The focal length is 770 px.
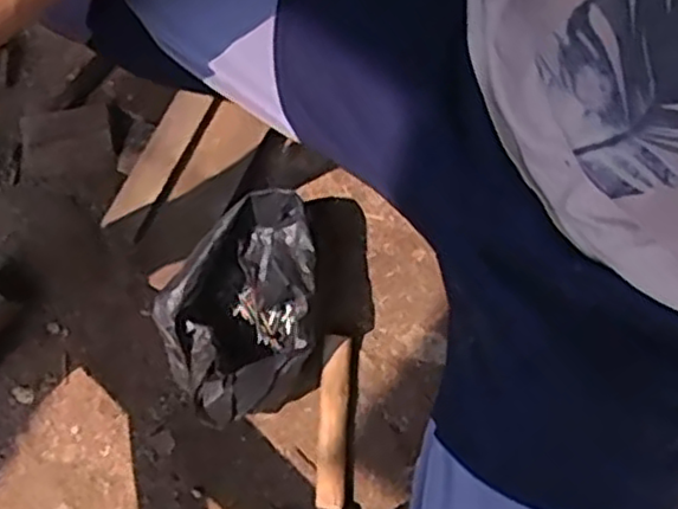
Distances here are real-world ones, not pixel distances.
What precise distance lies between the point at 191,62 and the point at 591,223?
11.90 inches

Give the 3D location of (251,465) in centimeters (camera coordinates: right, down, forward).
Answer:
(-9.0, 21.7, 79.7)

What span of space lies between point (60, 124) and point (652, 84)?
0.69 metres

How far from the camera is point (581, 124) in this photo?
1.557 feet

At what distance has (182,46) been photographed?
548mm

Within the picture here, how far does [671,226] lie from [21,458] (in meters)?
0.67

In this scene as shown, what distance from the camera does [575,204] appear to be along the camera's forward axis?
0.52 metres

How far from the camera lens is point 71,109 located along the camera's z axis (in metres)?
0.88

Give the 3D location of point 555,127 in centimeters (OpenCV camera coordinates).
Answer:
(14.0, -8.2, 49.7)

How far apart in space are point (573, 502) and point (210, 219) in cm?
48.1

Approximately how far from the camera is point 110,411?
809 mm

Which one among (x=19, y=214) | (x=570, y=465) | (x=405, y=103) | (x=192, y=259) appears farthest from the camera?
(x=19, y=214)

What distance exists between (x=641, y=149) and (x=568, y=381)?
0.16 m

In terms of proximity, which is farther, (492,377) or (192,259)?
(192,259)

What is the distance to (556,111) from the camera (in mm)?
491

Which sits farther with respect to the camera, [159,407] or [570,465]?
[159,407]

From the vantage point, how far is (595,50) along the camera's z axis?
39.6cm

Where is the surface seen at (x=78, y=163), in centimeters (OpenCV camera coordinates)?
(-29.1, -10.1, 87.4)

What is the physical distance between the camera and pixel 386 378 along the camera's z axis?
2.674 feet

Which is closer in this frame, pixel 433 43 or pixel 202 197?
pixel 433 43

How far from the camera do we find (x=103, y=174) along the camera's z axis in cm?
88.3

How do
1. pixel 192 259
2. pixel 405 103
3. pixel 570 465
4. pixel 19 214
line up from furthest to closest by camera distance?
pixel 19 214 > pixel 192 259 > pixel 405 103 > pixel 570 465

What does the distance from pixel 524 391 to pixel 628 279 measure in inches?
4.18
